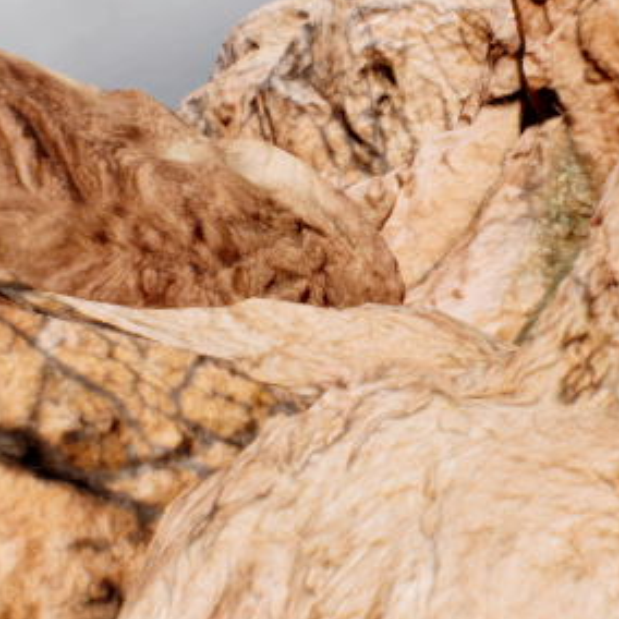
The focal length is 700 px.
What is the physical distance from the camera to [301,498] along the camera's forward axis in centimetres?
617

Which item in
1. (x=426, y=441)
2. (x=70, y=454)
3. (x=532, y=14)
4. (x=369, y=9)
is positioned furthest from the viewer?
(x=369, y=9)

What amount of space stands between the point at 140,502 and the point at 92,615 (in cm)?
123

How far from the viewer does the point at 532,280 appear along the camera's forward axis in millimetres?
20501

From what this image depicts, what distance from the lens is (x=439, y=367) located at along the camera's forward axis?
14338 millimetres

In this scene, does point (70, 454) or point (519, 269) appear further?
point (519, 269)

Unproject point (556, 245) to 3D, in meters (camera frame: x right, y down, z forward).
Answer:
(7.93, -2.08, 21.34)

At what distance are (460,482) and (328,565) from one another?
3.76ft

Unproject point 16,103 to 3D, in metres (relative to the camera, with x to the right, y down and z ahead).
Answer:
(-5.60, -4.08, 13.95)

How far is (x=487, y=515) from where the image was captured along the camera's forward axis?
4.42 m

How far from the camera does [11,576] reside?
22.4ft

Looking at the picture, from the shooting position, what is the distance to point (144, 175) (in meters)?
15.5

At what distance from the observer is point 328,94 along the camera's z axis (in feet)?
130

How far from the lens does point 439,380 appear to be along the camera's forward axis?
21.4 ft

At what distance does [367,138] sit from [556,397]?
1341 inches

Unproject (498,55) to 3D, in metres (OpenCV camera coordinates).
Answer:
(8.05, -10.85, 27.83)

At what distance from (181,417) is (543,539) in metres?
5.78

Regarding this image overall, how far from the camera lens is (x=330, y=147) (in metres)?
39.6

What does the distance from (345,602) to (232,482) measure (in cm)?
273

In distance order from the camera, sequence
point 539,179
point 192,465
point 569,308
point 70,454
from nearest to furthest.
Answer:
point 569,308 → point 70,454 → point 192,465 → point 539,179

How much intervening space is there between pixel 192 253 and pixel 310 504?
32.8ft

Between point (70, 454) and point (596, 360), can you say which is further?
point (70, 454)

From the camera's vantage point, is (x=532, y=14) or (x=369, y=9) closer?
(x=532, y=14)
